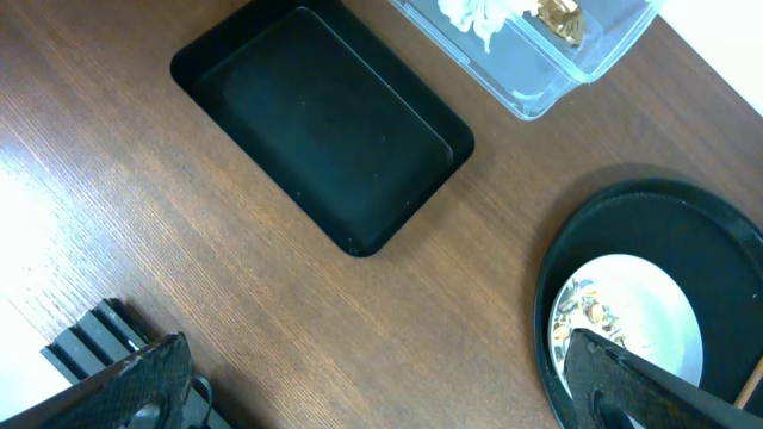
If the end effector travels 18 cm straight along where it's pointed, does it stop short of the black tray located at (311,94)?
(1) No
(2) Yes
=> 2
The black tray located at (311,94), left or right of the fingertips, and how much?
(1) 8 cm right
(2) 8 cm left
=> 2
